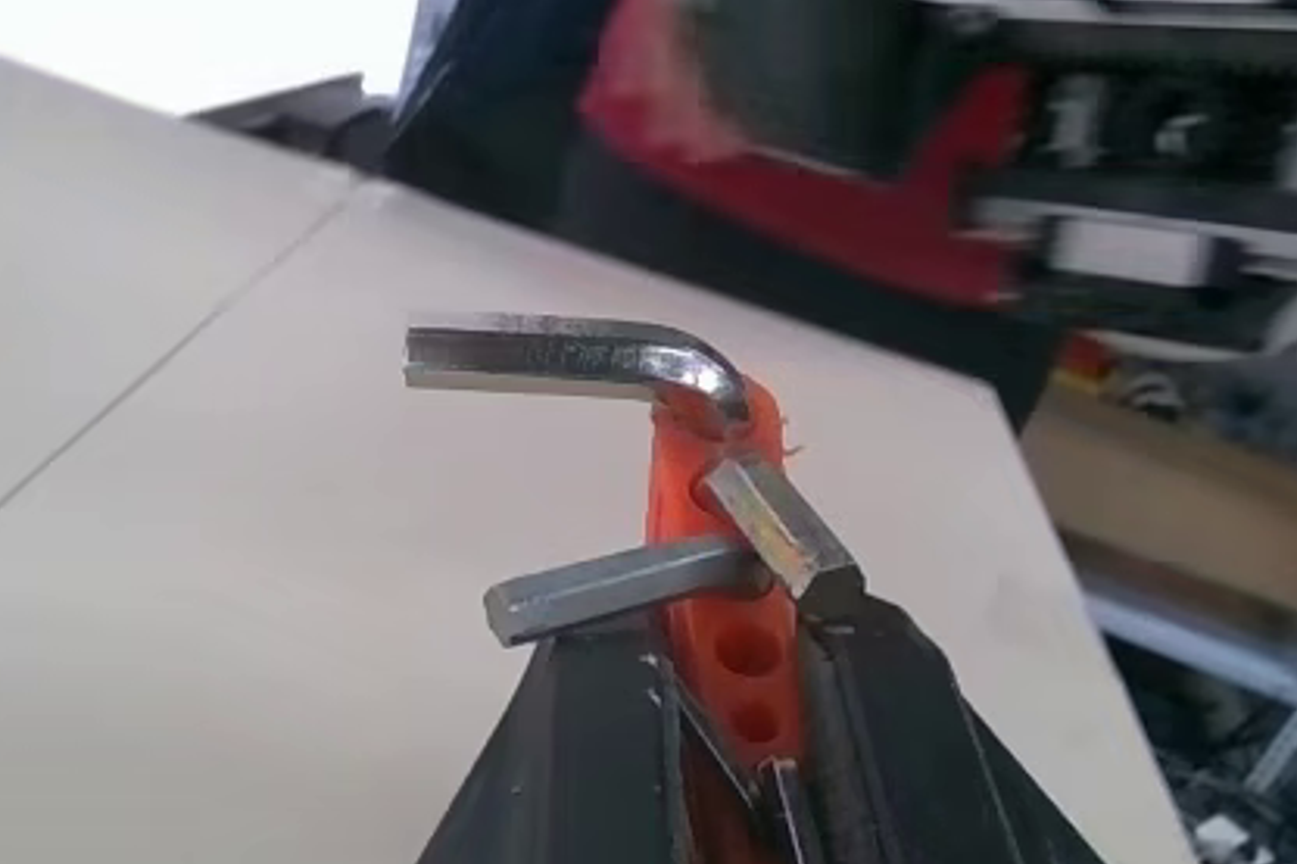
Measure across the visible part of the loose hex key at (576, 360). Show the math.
Physical span: about 2.6 cm
Endpoints: (405, 340), (746, 381)
Span in pixels = sqrt((746 - 405)^2 + (381 - 340)^2) = 343 px
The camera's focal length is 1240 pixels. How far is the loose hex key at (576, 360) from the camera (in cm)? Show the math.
Distance = focal length * physical span / span in pixels = 1240 * 2.6 / 343 = 9.4 cm
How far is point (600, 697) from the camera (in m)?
0.076
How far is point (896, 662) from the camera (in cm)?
7.9
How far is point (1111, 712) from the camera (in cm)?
45.4
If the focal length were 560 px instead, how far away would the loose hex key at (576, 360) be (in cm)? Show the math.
Distance = focal length * physical span / span in pixels = 560 * 2.6 / 343 = 4.2 cm
